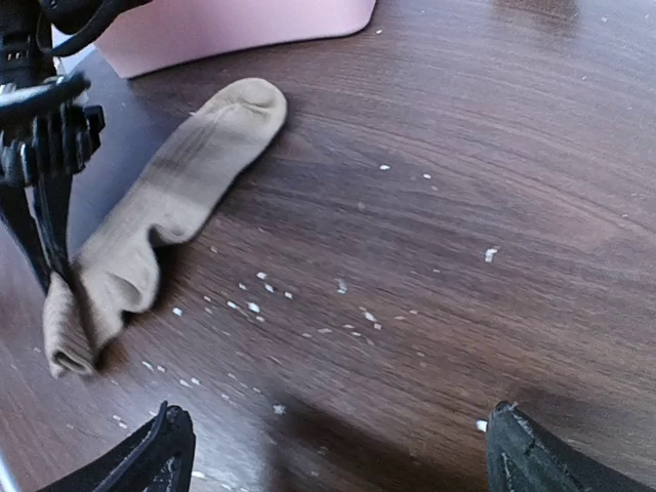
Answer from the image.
Range to the spot at pixel (132, 414) in centimetres? Answer in JSON.
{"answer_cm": 12.9}
The spot at pixel (269, 18) is it farther from camera than the spot at pixel (611, 82)? Answer in JSON.
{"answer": true}
Which of these is closer to the viewer: the spot at pixel (344, 130) or the spot at pixel (206, 338)? Answer in JSON.
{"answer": "spot at pixel (206, 338)"}
What is the depth value of the spot at pixel (62, 164) in centimetres? Answer in JSON.
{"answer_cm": 14.2}
Distance of the spot at pixel (95, 333) from the lens in centimetres? Answer in JSON.
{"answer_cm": 15.3}
